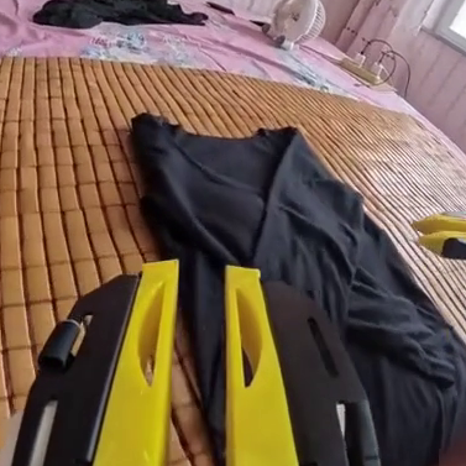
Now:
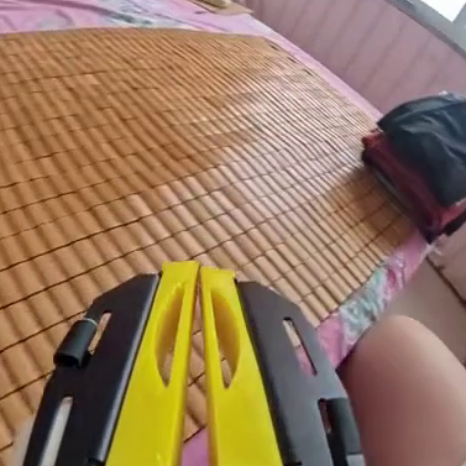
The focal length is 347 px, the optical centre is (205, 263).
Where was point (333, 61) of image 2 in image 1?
[460, 146]
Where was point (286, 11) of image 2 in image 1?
[421, 93]
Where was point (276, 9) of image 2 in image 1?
[413, 90]
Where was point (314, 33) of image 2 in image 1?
[445, 117]
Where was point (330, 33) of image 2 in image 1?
[460, 119]
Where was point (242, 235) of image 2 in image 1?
[433, 283]
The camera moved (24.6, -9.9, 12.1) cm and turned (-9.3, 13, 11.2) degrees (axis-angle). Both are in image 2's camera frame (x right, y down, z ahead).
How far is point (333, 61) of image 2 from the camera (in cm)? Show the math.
Same point in image 1: (460, 146)
Lens distortion: too large to triangulate
Depth by eye: about 197.1 cm
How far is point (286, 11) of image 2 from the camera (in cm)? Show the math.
Same point in image 1: (421, 93)
Lens distortion: too large to triangulate
Depth by eye: about 204.2 cm
